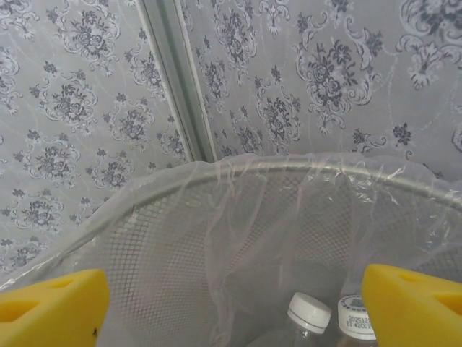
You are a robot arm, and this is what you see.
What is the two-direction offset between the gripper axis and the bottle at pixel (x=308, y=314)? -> Right 5.9 cm, down 11.9 cm.
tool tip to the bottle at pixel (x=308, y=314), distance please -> 15.5 cm.
